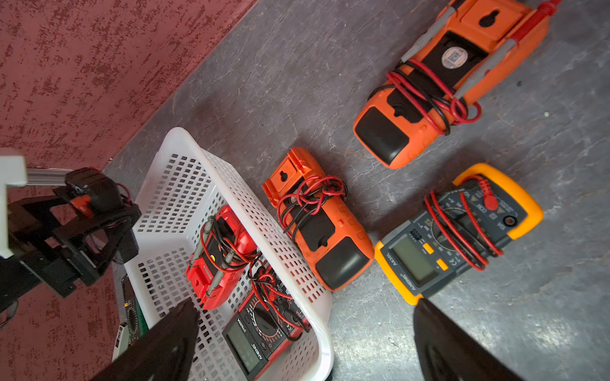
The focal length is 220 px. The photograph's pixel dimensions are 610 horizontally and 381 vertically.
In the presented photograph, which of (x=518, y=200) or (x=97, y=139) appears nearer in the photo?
(x=518, y=200)

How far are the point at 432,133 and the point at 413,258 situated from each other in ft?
0.393

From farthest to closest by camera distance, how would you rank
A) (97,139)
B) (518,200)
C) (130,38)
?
(97,139)
(130,38)
(518,200)

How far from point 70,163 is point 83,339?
458 mm

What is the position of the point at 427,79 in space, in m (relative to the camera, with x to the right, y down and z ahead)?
(0.120, -0.102, 0.219)

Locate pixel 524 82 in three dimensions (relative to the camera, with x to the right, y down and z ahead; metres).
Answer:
(0.213, -0.097, 0.217)

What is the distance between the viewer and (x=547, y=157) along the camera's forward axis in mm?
211

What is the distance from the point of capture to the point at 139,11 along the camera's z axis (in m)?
0.355

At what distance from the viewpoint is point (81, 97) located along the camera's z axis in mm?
458

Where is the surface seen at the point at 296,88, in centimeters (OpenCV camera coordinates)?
(-1.3, -14.7, 34.1)

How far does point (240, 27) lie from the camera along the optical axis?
1.306ft

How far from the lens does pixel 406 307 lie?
270mm

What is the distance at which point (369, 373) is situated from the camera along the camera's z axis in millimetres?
291

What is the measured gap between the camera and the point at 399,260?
0.243m

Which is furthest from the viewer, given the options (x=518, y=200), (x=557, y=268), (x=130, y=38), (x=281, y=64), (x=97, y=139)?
(x=97, y=139)

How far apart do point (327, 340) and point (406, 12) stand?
13.62 inches

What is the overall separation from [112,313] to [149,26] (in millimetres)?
732

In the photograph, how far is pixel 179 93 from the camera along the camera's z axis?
1.601ft

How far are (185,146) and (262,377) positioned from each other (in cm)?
34.2

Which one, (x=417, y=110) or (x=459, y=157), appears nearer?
(x=417, y=110)

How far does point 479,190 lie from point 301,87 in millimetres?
257

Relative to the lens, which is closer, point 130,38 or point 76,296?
point 130,38

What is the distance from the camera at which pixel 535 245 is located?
0.216 m
